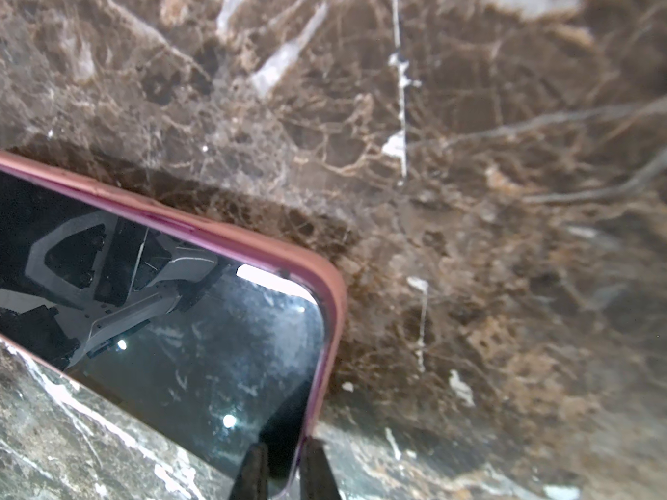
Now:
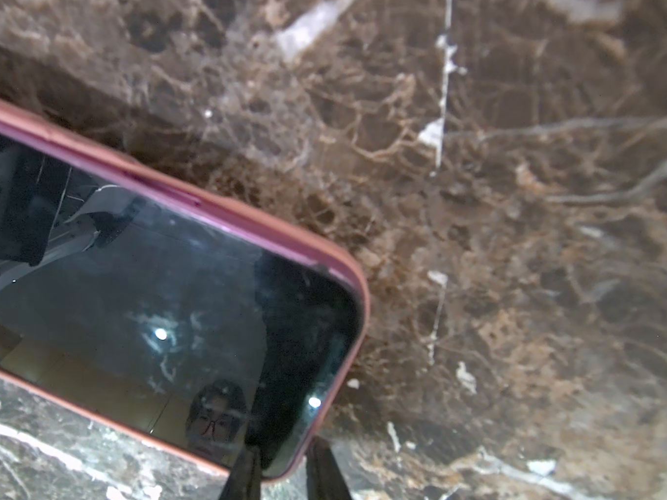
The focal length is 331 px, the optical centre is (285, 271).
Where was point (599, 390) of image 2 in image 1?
[621, 410]
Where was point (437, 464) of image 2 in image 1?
[441, 477]
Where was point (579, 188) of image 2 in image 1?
[560, 186]
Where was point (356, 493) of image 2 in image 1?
[362, 499]
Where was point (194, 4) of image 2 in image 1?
[187, 63]
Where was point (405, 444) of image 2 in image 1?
[405, 452]
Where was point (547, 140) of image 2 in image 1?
[515, 139]
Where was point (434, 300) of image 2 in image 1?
[417, 306]
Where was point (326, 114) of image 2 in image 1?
[297, 138]
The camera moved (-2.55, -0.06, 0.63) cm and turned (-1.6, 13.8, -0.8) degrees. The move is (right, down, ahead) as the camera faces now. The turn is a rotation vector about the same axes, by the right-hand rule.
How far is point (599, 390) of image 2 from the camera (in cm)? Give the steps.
Match in image 1: (621, 410)
Lens distortion: small, but non-square pixels can throw off triangulation
Depth by eye ≈ 8.5 cm
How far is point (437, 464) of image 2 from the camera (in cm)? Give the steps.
Match in image 1: (441, 477)
Lens distortion: small, but non-square pixels can throw off triangulation
Depth by eye ≈ 9.9 cm
